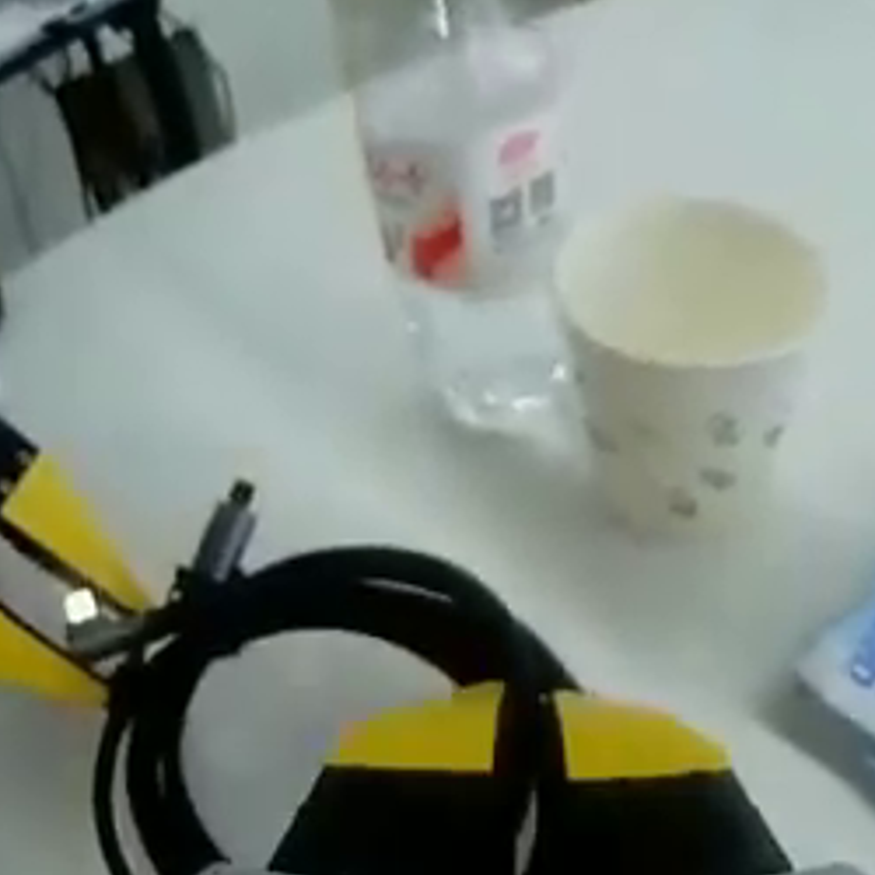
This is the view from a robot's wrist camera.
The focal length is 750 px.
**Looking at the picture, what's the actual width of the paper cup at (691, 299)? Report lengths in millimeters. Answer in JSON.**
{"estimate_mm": 54}

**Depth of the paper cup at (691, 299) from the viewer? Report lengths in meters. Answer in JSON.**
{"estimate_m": 0.181}

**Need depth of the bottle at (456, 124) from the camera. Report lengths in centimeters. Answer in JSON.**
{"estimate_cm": 18.6}

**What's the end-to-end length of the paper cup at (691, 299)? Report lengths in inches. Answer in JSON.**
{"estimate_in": 3.8}

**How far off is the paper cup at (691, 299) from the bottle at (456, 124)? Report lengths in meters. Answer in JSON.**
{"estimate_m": 0.075}

